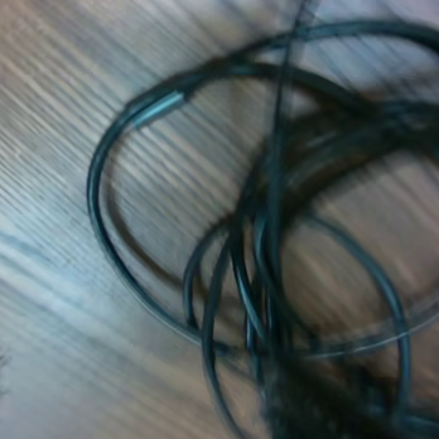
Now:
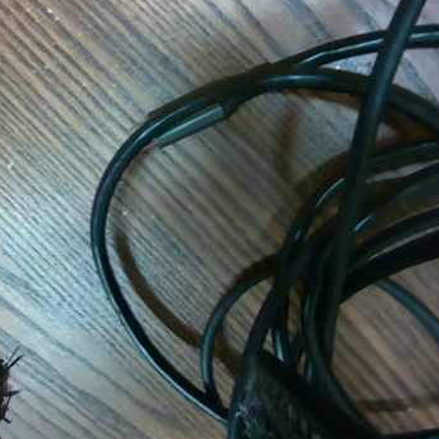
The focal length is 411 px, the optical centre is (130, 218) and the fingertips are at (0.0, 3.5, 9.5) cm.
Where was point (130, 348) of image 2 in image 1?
[127, 298]
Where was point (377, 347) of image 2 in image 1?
[321, 278]
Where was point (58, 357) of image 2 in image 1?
[67, 311]
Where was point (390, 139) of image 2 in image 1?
[314, 110]
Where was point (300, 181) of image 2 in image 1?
[251, 149]
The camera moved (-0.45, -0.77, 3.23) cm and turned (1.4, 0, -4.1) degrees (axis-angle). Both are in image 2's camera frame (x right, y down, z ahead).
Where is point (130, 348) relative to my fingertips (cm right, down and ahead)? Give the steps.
Same point in image 1: (127, 298)
Lens distortion: small
Without the rotation = (127, 298) rotated by (-1.4, 0, 4.1) degrees = (121, 308)
Disparity in y = 308 − 348 = -40 px
Pixels from centre = 308 − 218 = 90 px
Depth = (focal length × move down − pixels from centre × move ahead) / disparity = (411 × (-0.77) − 90 × 3.23) / (-40) = (-316.47 − 290.7) / (-40) = -607.17 / (-40) = 15.2 cm
Right of the camera = (x − centre x) × depth / focal length = (130 − 130) × 15.2 / 411 = 0.0 cm
Down from the camera = (y − centre y) × depth / focal length = (348 − 218) × 15.2 / 411 = 4.8 cm
From the fingertips = (right, down, depth) − fingertips = (0.0, 4.8, 15.2) − (0.0, 3.5, 9.5) = (0.0, 1.3, 5.7) cm
Between the fingers? no
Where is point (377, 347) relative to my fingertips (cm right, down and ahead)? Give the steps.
Same point in image 1: (321, 278)
Lens distortion: small
Without the rotation = (321, 278) rotated by (-1.4, 0, 4.1) degrees = (317, 302)
Disparity in x = 317 − 377 = -60 px
Pixels from centre = 317 − 130 = 187 px
Depth = (focal length × move right − pixels from centre × move ahead) / disparity = (411 × (-0.45) − 187 × 3.23) / (-60) = (-184.95 − 604.01) / (-60) = -788.96 / (-60) = 13.1 cm
Right of the camera ≈ 8.0 cm
Down from the camera ≈ 4.2 cm
From the fingertips = (right, down, depth) − fingertips = (8.0, 4.2, 13.1) − (0.0, 3.5, 9.5) = (8.0, 0.7, 3.6) cm
Between the fingers? no
